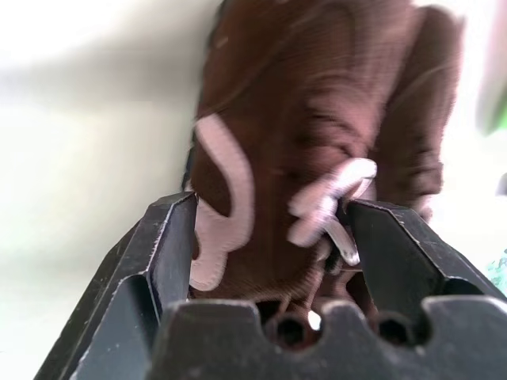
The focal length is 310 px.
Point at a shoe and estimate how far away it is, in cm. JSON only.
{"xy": [302, 71], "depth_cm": 9.0}
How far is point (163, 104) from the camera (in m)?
0.12
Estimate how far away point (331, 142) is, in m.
0.09
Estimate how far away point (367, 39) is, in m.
0.09
